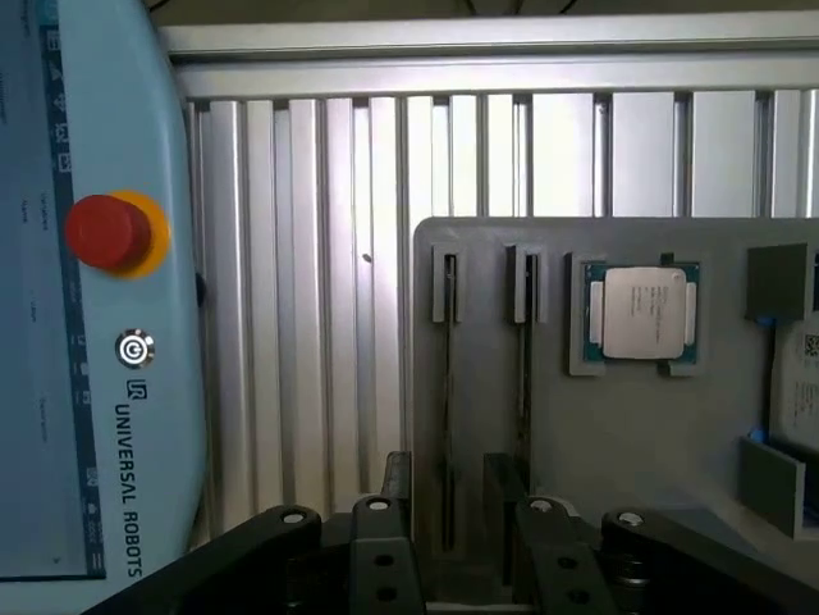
**Which side of the image should the red stop button move toward to become horizontally centred?**
Right.

**right or left: where does the red stop button have to go to get to the processor chip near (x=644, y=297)?**
Right.

**Is the processor chip slimmer than 8 cm? True or false?**
True.

